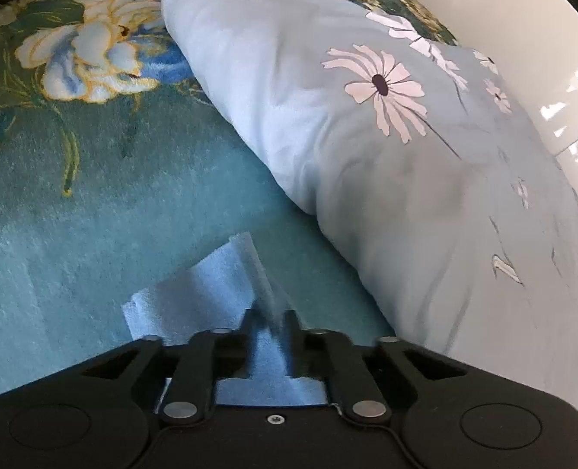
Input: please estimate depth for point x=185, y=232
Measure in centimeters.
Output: roughly 19.9 cm
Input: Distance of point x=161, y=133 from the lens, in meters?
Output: roughly 0.220 m
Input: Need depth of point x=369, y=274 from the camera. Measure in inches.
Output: roughly 8.7 in
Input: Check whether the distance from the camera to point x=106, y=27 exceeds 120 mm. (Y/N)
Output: Y
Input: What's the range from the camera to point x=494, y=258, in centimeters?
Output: roughly 26.9 cm
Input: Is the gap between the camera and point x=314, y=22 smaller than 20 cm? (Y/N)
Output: N
